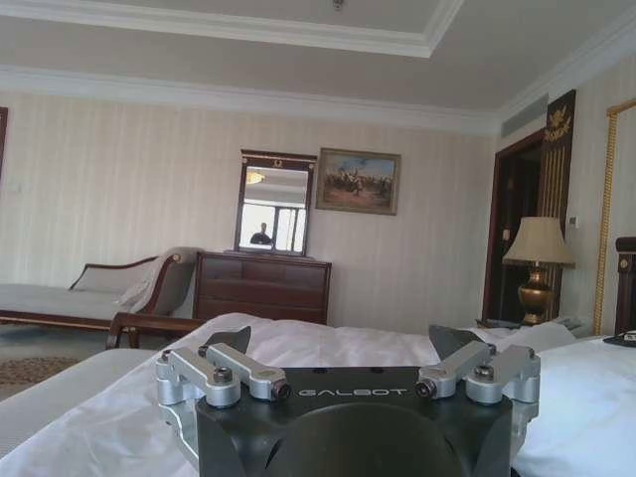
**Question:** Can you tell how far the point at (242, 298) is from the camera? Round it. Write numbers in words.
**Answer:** eleven feet

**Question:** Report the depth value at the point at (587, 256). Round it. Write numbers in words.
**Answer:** eight feet

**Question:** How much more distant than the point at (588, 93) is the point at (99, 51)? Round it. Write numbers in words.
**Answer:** two feet

